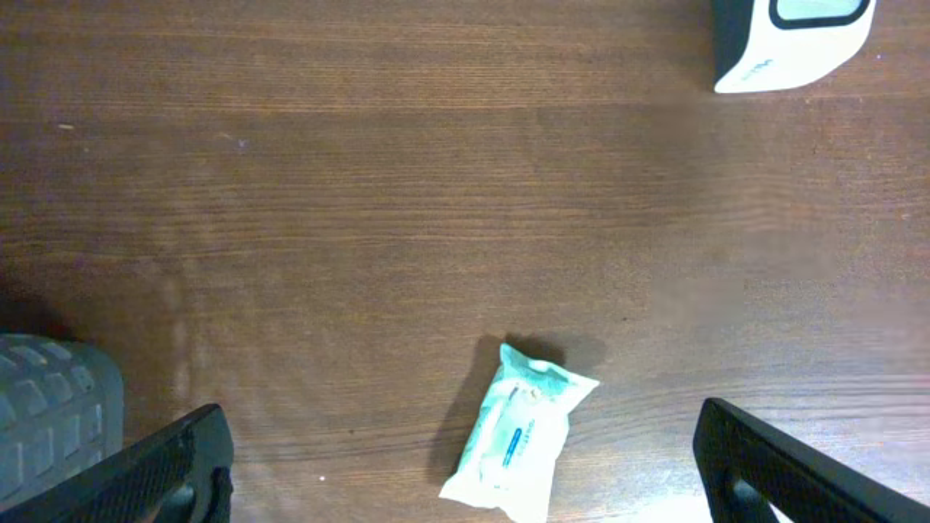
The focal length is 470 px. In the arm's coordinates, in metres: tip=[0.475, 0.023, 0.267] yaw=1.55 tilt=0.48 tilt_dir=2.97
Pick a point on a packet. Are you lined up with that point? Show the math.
Packet: at (502, 478)
Spot straight below the gripper: (438, 310)
Error right in the picture ≈ 0.048 m
Error up in the picture ≈ -0.123 m
Picture right, in the arm's axes = (cos(yaw), sin(yaw)) = (cos(1.55), sin(1.55)) = (0.021, 1.000)
Picture up, in the arm's axes = (-sin(yaw), cos(yaw)) = (-1.000, 0.021)
Move = error right × picture right + error up × picture up = 0.048 × (0.021, 1.000) + (-0.123) × (-1.000, 0.021) = (0.124, 0.045) m
Goal = tip + move = (0.475, 0.023) + (0.124, 0.045) = (0.599, 0.068) m
Distance to move = √(0.124² + 0.045²) = 0.132 m
Lined up (within 0.02 m)? 0.132 ≥ 0.02, so no
